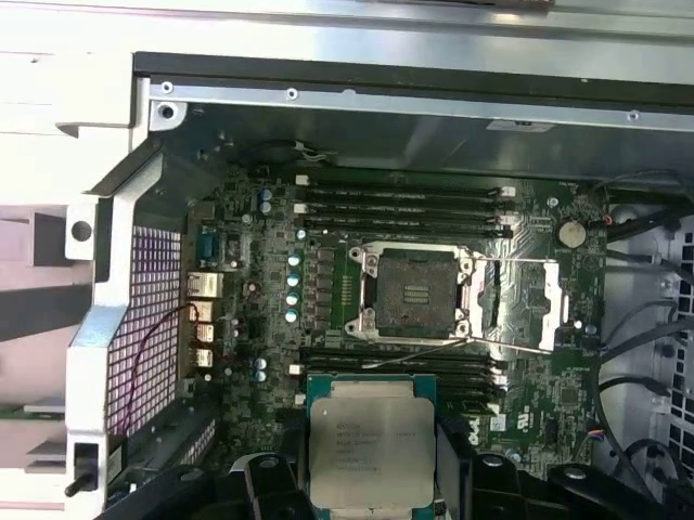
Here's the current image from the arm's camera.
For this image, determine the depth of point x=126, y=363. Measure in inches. 8.1 inches
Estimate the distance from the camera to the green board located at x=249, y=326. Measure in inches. 12.8 inches
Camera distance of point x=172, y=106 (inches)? 6.8 inches
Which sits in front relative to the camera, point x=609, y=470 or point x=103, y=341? Point x=103, y=341
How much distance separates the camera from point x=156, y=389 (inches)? 10.1 inches
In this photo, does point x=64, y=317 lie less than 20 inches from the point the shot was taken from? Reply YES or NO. YES
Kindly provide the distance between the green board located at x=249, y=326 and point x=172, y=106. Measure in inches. 7.3 inches
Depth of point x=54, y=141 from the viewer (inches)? 13.2 inches
